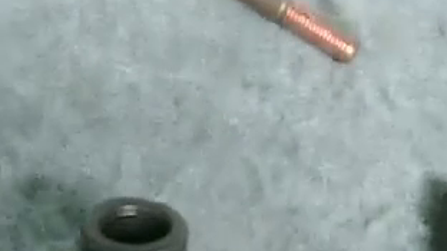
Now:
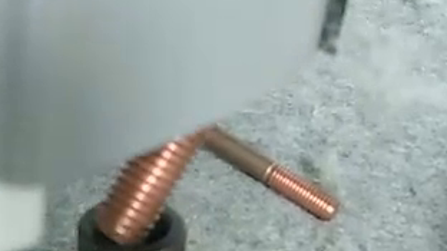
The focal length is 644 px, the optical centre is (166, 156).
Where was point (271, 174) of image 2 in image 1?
[285, 12]
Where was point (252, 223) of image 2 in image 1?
[264, 65]
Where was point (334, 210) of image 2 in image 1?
[354, 51]
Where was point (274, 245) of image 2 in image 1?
[286, 90]
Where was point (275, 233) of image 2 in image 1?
[288, 76]
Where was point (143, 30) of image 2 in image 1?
out of view
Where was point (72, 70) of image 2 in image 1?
out of view
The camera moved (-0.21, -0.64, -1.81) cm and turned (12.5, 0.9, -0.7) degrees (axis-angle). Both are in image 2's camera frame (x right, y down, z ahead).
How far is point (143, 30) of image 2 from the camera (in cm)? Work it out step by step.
Match in image 1: out of view, so can't triangulate
Depth ≈ 6.2 cm
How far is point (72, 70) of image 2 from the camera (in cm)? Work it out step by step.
Match in image 1: out of view, so can't triangulate
Depth ≈ 5.7 cm
